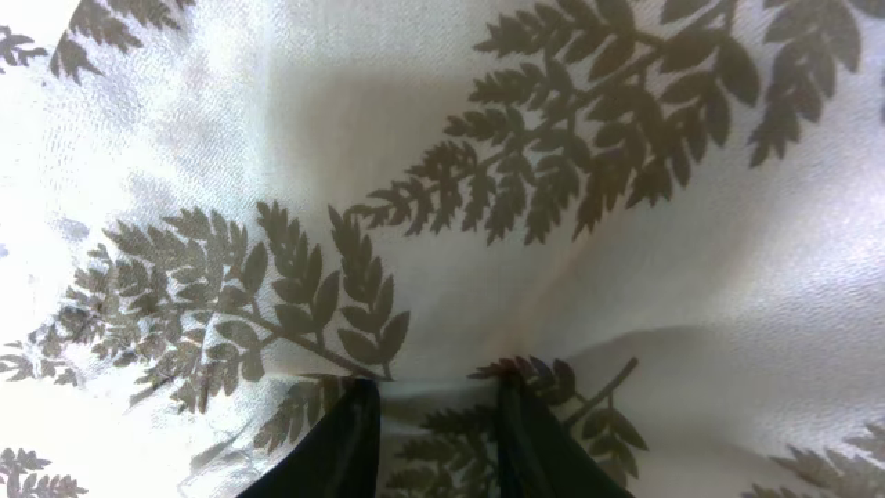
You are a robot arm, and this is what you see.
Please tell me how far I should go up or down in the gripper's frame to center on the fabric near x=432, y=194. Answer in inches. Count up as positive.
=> 1.8
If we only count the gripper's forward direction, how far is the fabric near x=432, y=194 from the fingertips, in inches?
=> 0.3
